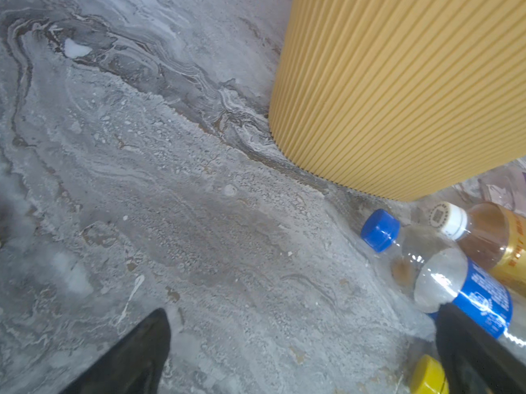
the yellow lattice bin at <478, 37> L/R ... right
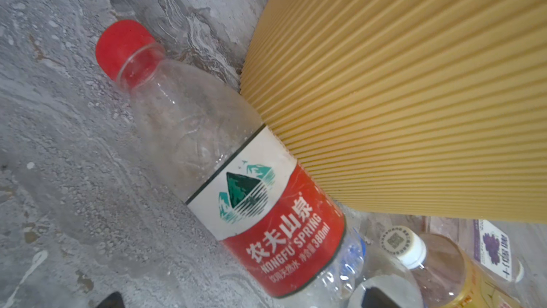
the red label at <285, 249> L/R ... right
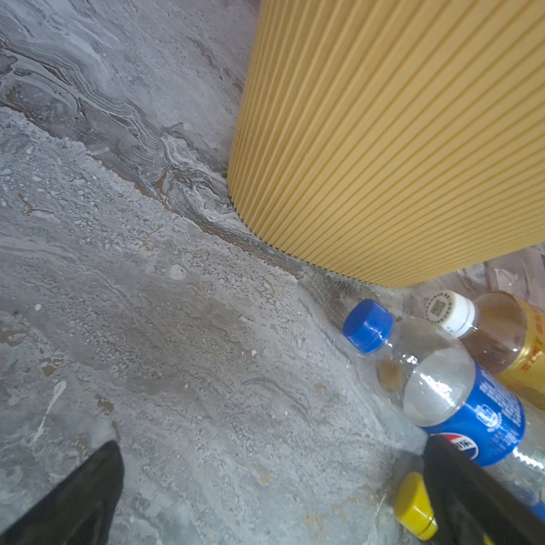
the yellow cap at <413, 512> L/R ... right
